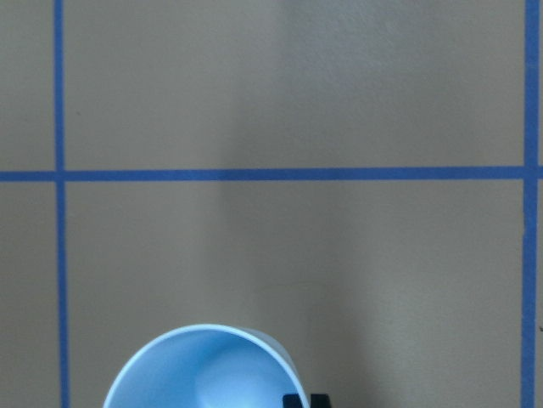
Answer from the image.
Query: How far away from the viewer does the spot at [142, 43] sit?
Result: The spot at [142, 43] sits about 348 mm away.
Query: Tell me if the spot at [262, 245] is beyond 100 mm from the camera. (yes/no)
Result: yes
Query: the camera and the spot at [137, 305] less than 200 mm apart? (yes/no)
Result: no
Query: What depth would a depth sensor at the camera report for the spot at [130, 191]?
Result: It's 354 mm away.
